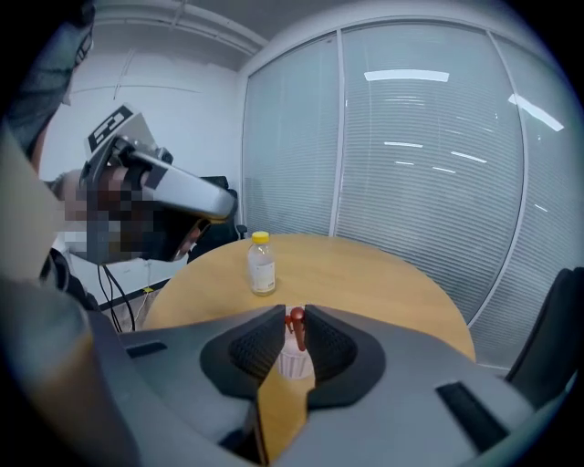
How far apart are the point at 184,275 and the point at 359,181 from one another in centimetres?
95.8

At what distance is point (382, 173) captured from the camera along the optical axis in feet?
2.121

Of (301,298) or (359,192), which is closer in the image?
(301,298)

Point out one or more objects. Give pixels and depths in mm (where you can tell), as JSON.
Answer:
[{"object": "round wooden table", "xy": [374, 275], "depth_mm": 481}, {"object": "pen holder", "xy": [294, 363], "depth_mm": 139}, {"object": "clear plastic bottle", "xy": [261, 264]}]

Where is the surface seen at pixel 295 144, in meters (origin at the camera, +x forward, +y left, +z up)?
(0.934, -0.017, 0.683)

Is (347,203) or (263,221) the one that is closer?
(347,203)

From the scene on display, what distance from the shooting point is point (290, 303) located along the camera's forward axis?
0.346 metres

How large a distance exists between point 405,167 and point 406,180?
0.224ft

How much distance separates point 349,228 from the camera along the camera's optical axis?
2.770 feet

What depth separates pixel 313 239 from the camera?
0.829m

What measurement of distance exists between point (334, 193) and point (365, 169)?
0.783 ft

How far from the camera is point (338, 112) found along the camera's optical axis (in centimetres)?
67.1

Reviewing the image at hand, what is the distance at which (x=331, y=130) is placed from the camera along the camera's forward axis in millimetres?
743

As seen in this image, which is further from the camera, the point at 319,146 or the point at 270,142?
the point at 270,142

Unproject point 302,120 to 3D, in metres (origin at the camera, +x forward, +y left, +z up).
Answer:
(0.843, -0.070, 0.838)

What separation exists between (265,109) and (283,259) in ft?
4.493

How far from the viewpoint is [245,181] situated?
4.697ft

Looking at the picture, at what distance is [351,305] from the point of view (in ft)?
1.119
